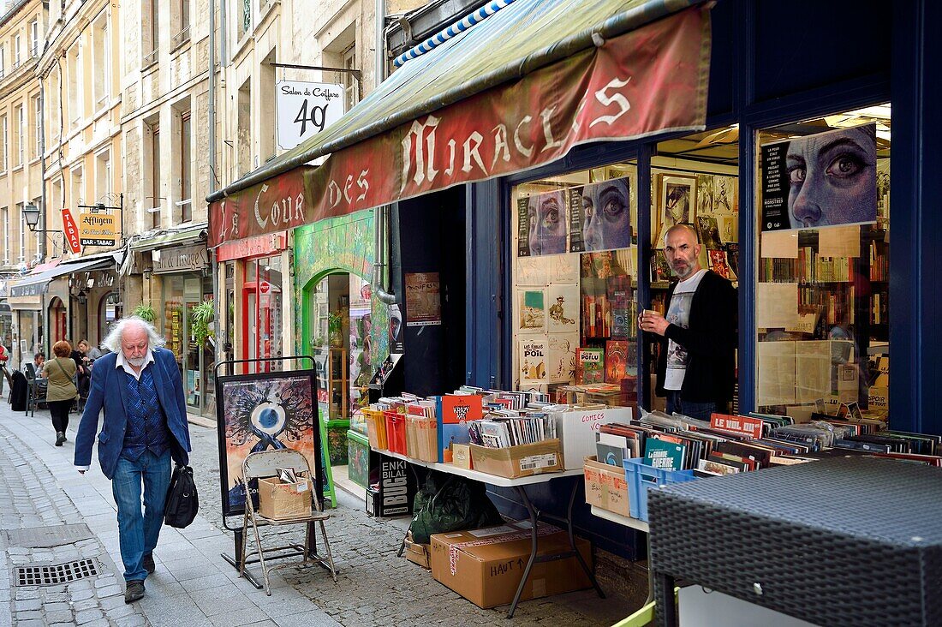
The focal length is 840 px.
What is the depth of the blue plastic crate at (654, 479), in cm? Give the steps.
Endpoints: (625, 478), (695, 478)
Physical size ≈ 31.2 cm
Size in pixels = 695 - 625 = 70 px
Distance = focal length * physical size / size in pixels = 840 * 31.2 / 70 = 374.4 cm
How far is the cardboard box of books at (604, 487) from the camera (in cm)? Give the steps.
Endpoints: (586, 459), (629, 516)
Physical size ≈ 33.7 cm
Size in pixels = sqrt((629 - 586)^2 + (516 - 459)^2) = 71 px
Distance = focal length * physical size / size in pixels = 840 * 33.7 / 71 = 398.7 cm
